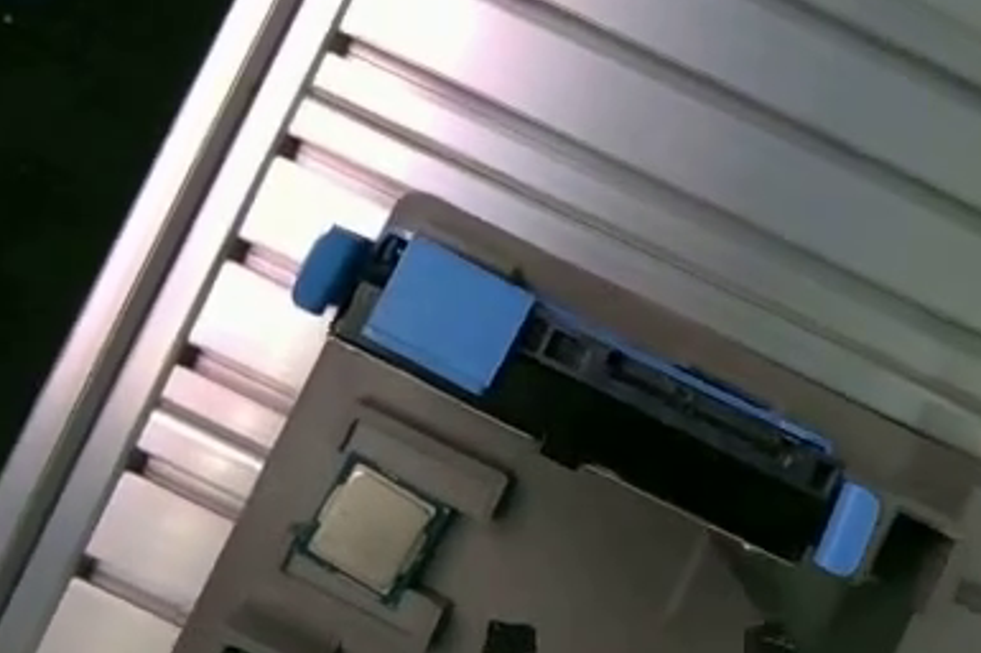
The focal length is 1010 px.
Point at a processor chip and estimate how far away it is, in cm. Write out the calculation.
Location: (373, 526)
Edge pixels: (325, 505), (422, 556)
Span in pixels = √((422 - 325)² + (556 - 505)²) = 110 px
Physical span ≈ 3.5 cm
Distance = focal length · physical span / span in pixels = 1010 · 3.5 / 110 = 32.1 cm
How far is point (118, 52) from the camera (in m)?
1.17
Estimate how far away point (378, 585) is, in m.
0.33
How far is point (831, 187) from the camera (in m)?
0.35
